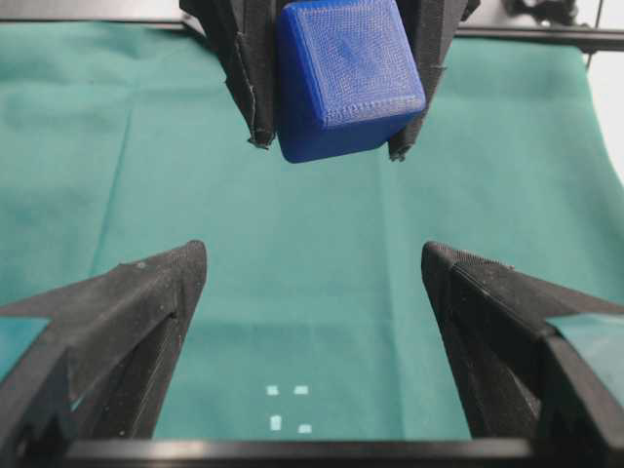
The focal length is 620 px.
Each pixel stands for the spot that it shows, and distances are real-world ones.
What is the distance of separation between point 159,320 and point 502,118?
0.551 metres

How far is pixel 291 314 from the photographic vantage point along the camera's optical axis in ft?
1.565

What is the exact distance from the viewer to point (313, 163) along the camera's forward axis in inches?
22.51

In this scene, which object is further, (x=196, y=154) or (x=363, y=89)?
(x=196, y=154)

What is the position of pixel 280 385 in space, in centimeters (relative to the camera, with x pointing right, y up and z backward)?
(-1.5, -11.1, -44.2)

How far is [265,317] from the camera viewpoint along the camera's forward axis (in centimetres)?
47.5

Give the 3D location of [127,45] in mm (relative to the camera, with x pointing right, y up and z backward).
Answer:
(-185, 196, -658)

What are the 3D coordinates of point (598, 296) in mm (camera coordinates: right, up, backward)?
(238, -53, -495)

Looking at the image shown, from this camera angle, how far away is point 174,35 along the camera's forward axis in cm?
66.9

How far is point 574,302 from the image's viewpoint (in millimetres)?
112

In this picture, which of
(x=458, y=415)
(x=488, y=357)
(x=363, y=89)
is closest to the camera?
(x=488, y=357)

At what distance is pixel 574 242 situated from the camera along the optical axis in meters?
0.527

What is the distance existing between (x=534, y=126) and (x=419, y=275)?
0.222 meters

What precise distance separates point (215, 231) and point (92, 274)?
10.5 cm

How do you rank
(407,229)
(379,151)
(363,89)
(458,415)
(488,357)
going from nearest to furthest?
1. (488,357)
2. (363,89)
3. (458,415)
4. (407,229)
5. (379,151)

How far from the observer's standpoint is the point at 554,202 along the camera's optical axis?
1.816 ft

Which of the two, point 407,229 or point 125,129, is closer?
point 407,229

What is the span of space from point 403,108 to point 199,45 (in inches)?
21.51

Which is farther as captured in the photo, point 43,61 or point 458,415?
point 43,61

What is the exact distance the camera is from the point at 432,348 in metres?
0.462

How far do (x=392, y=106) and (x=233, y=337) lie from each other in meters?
0.333

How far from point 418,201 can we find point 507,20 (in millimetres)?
298

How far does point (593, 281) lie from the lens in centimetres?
50.3
